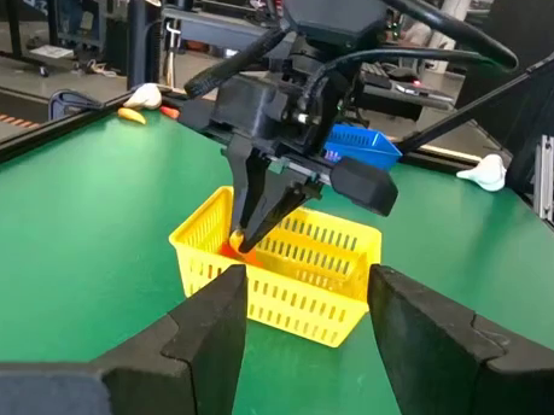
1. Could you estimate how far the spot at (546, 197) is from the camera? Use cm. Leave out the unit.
64.6
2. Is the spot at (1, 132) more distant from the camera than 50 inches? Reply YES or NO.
YES
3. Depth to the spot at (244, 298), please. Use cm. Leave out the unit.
9.5
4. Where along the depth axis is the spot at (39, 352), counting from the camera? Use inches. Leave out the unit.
10.0
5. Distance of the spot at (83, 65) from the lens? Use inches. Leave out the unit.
140.0
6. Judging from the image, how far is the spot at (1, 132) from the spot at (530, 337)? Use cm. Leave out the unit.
294.5
